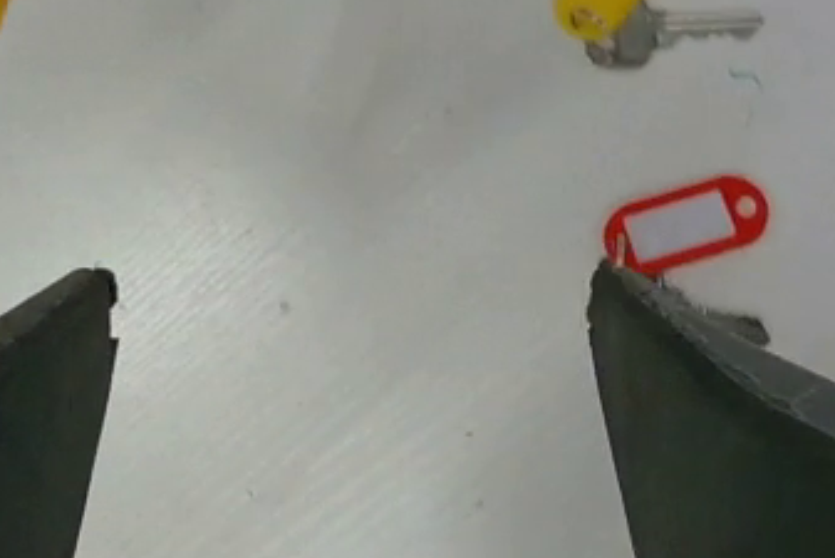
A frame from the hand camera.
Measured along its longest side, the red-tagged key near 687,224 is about 0.05 m.
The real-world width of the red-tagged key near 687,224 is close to 0.02 m.
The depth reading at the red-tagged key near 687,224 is 0.29 m.
